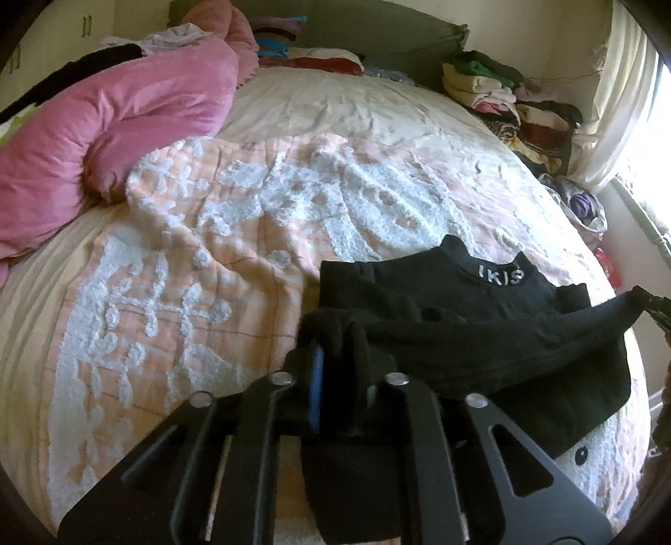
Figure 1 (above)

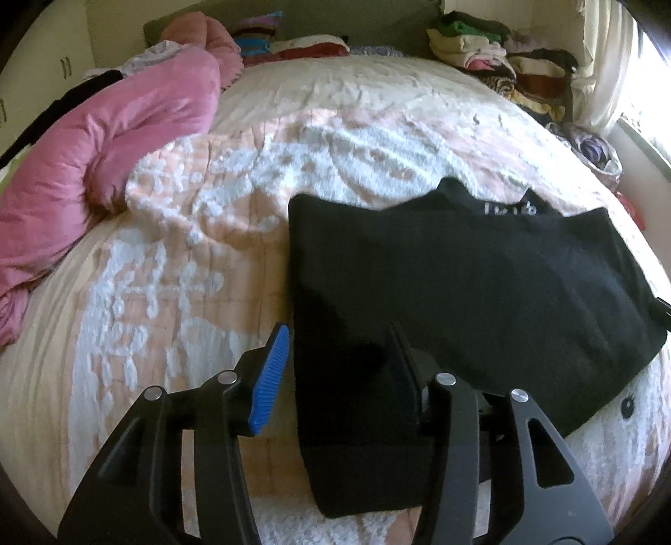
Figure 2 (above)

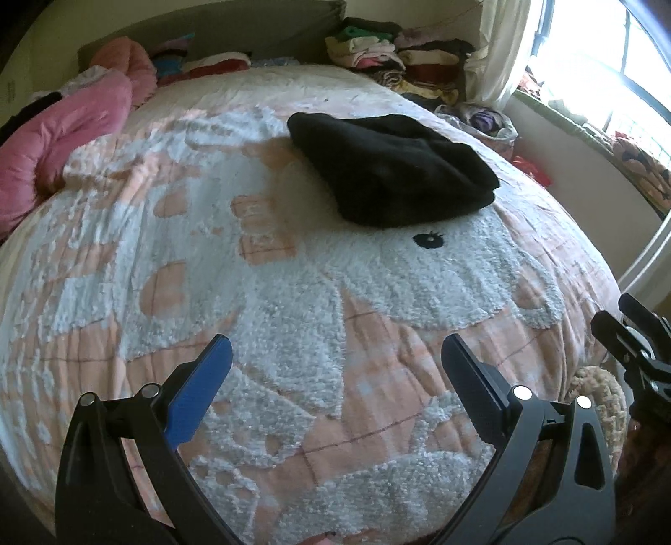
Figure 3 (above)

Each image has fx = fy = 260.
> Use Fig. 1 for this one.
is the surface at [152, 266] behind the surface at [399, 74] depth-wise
Nope
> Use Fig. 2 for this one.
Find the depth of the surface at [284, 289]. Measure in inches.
~7.0 inches
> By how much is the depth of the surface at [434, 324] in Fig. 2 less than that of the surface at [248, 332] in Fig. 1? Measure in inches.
1.3 inches
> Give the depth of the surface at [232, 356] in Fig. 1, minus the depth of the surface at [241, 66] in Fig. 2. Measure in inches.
-27.5 inches
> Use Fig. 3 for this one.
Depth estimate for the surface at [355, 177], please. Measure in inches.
~8.4 inches
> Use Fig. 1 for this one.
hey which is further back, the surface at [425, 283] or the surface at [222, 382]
The surface at [425, 283]
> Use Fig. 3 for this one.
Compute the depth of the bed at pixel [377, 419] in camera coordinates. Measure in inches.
~5.3 inches
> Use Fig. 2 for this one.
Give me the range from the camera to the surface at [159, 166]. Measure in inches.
~10.9 inches
